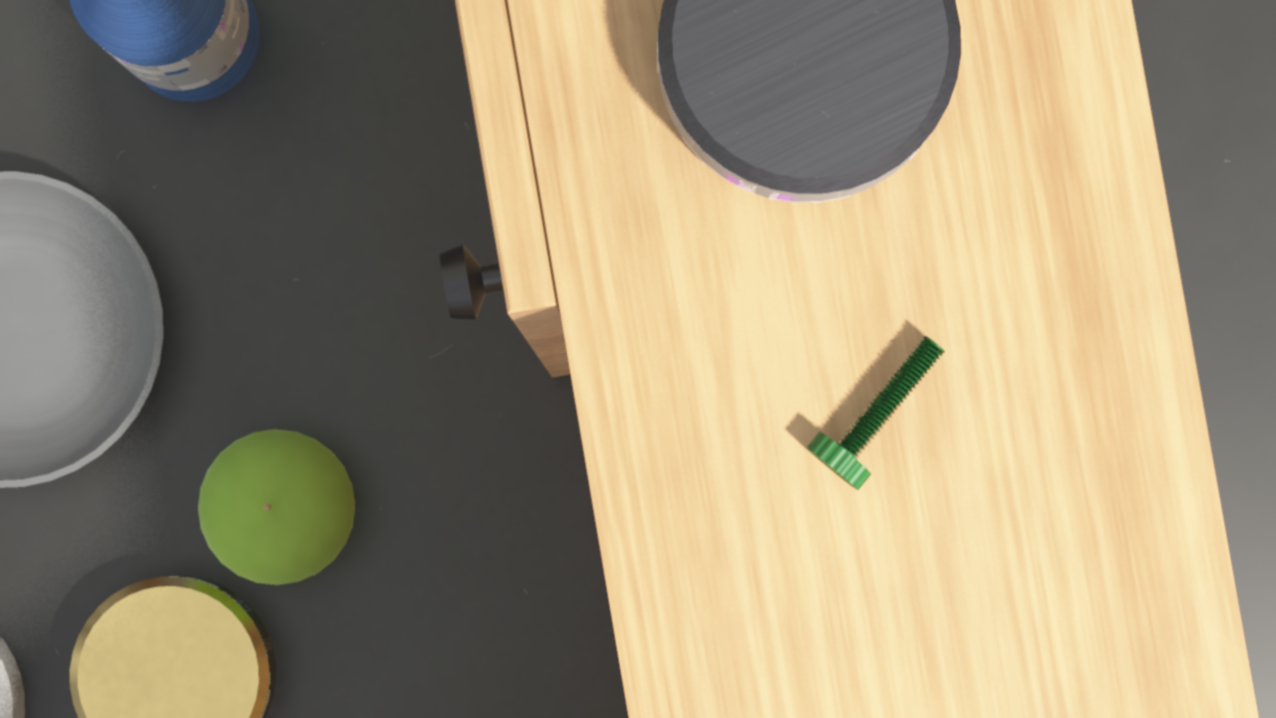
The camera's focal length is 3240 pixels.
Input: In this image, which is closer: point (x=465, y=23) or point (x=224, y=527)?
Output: Point (x=465, y=23)
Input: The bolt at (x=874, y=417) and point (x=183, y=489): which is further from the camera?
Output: Point (x=183, y=489)
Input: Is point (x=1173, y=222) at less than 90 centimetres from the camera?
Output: Nope
